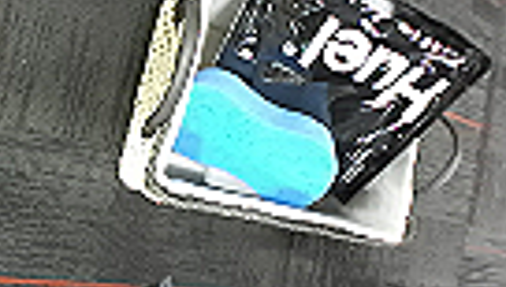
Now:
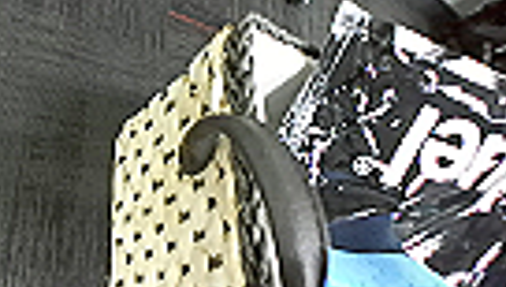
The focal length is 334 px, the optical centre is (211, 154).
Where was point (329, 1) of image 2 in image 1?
out of view
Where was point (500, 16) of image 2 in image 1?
out of view
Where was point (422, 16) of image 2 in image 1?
out of view
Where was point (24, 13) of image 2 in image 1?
out of view
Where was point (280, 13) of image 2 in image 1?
out of view
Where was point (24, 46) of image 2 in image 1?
out of view
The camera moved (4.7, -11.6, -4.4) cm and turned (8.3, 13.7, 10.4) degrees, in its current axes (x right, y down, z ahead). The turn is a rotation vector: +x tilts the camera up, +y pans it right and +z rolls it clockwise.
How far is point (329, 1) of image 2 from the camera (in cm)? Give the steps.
In image 1: out of view, so can't triangulate
Depth ~ 119.5 cm
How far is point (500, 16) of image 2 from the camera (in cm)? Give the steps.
In image 1: out of view, so can't triangulate
Depth ~ 138.8 cm
